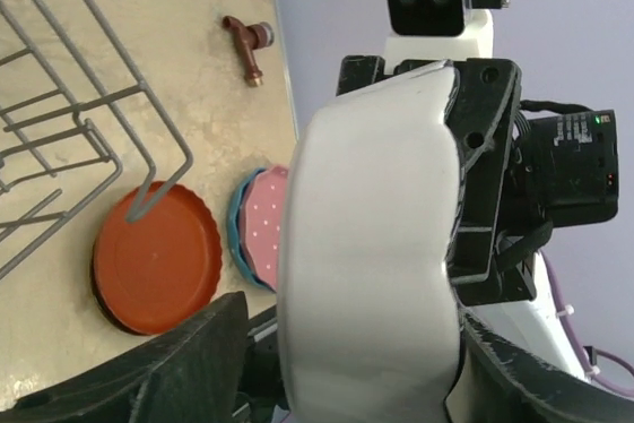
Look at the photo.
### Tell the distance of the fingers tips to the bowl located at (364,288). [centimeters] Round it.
4

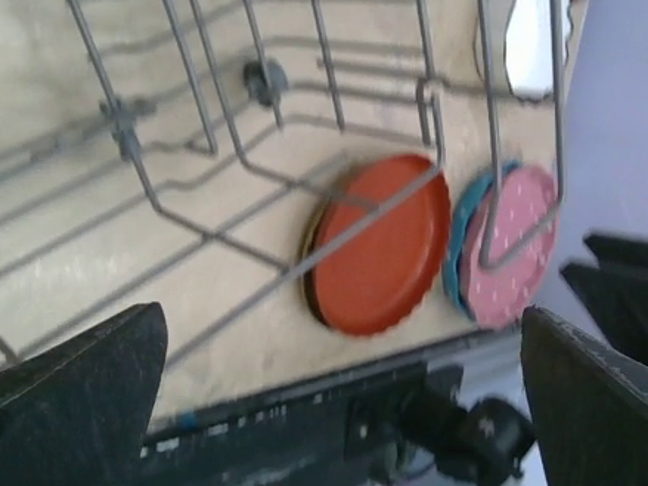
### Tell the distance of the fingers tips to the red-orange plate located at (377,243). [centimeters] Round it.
43

